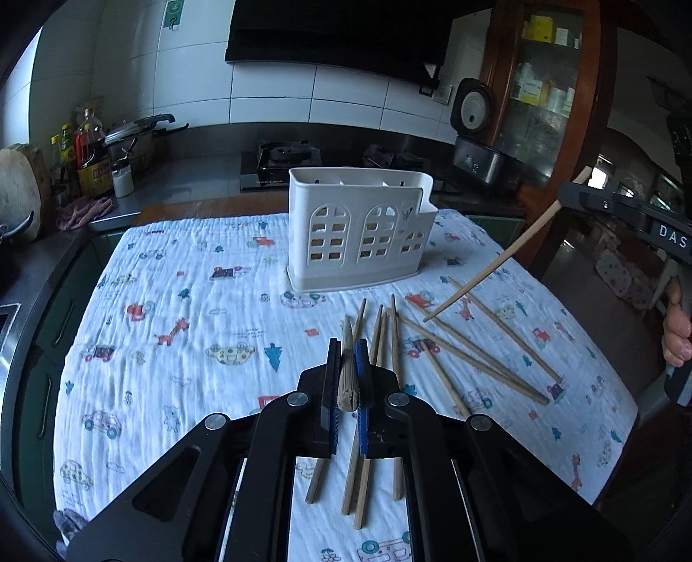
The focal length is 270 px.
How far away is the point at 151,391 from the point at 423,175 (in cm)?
42.8

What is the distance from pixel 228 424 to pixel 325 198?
0.235 metres

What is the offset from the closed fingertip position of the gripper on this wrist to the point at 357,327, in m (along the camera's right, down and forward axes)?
(0.009, 0.019, 0.165)

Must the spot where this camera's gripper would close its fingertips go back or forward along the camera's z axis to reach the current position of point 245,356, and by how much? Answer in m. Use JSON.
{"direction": "forward", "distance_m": 0.115}

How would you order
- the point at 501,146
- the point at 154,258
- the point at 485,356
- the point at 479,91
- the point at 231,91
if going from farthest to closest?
the point at 501,146, the point at 479,91, the point at 231,91, the point at 154,258, the point at 485,356

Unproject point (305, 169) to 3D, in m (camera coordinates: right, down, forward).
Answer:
(-0.051, -0.129, 0.291)

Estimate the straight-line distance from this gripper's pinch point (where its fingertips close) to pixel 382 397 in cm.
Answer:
4.8

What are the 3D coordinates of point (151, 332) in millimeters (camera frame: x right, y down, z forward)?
(-227, 60, 240)

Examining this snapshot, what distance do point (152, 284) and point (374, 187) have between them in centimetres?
31.9

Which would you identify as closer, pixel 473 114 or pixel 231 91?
pixel 231 91

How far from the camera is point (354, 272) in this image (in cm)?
34.0

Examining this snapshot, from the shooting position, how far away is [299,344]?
270 mm

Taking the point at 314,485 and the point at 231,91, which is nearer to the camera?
the point at 314,485

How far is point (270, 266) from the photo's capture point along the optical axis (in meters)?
0.365

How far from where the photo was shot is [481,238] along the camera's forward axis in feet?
1.828

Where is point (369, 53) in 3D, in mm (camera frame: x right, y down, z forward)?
(79, -900, 775)

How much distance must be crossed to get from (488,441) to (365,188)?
253 mm

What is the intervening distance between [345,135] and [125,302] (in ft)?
3.419

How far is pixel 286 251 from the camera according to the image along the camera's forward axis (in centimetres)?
40.0

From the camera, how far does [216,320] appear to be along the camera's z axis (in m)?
0.277

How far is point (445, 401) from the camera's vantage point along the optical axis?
237 millimetres

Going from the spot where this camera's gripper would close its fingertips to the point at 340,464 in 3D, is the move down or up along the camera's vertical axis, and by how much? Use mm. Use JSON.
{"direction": "down", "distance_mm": 116}

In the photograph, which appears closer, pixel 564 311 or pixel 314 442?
pixel 314 442

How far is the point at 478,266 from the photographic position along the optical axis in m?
0.456

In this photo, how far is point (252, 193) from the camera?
1.996ft

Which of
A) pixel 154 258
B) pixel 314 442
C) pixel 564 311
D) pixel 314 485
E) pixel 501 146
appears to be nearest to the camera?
pixel 314 442

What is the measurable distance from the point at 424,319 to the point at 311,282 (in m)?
0.147
